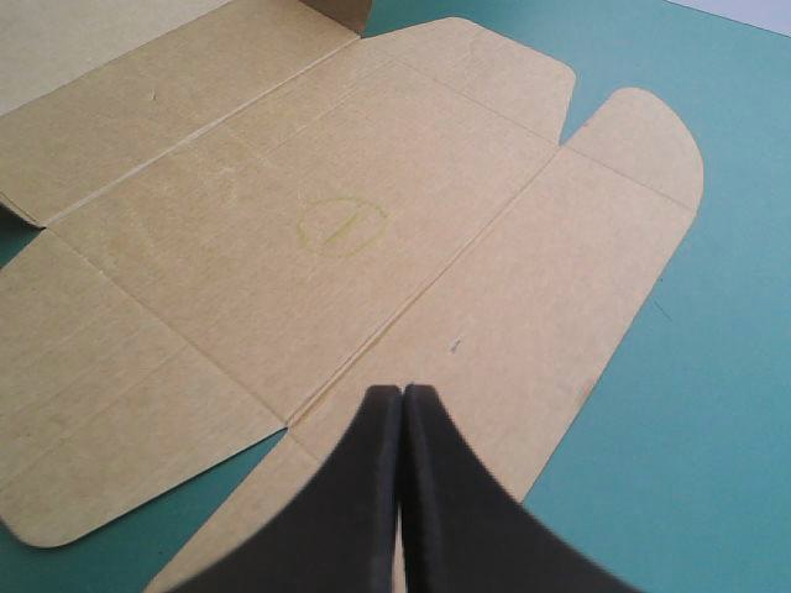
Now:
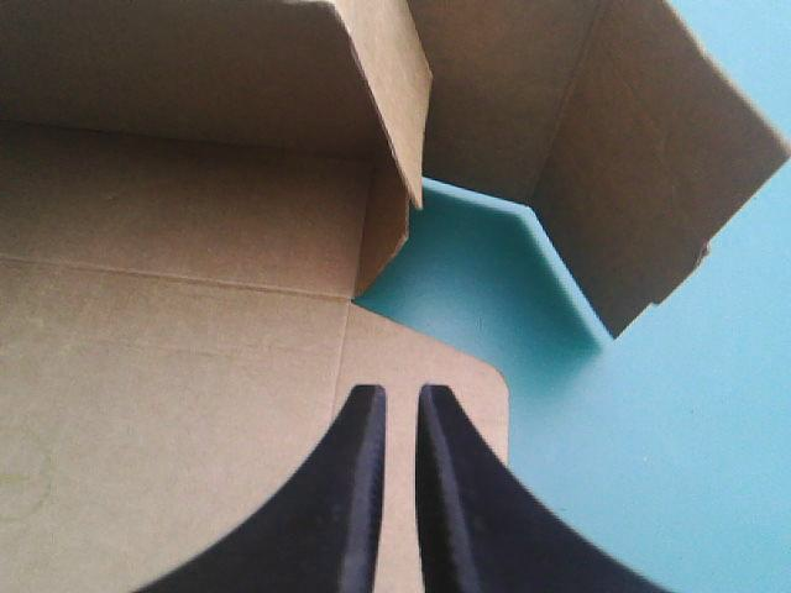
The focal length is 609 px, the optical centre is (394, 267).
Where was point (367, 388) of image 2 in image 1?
on the gripper
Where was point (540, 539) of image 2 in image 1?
on the gripper
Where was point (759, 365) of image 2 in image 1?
out of view
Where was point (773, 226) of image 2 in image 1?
out of view
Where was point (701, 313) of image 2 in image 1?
out of view
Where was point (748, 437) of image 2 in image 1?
out of view
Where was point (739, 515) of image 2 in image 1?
out of view
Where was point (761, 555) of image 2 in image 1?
out of view
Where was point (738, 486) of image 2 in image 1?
out of view
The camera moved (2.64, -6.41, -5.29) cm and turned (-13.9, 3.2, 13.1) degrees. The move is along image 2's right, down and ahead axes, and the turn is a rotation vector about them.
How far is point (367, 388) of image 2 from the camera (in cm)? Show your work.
In image 1: it moves with the camera, so can't triangulate
Depth by eye: about 11.7 cm
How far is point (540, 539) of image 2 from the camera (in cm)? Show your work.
In image 1: it moves with the camera, so can't triangulate
Depth by eye: about 7.1 cm
